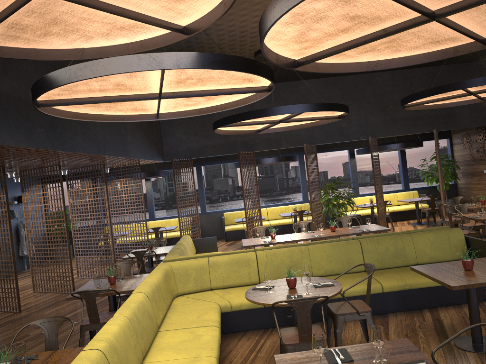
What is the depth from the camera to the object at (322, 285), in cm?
440.3
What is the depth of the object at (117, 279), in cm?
592.4
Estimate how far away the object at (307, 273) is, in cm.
453.6
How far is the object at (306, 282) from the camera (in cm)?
415.8
